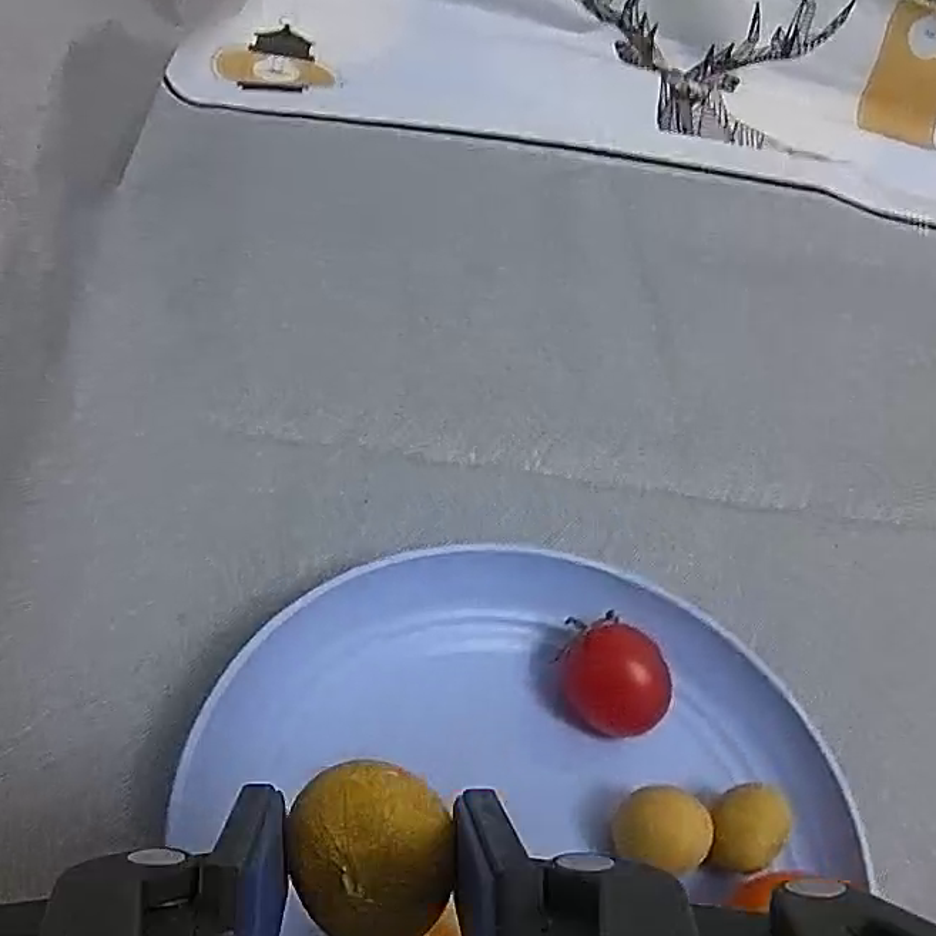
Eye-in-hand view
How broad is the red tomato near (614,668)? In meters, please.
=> 0.035 m
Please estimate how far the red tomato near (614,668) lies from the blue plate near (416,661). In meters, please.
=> 0.056 m
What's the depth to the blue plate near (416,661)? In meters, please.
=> 0.301 m
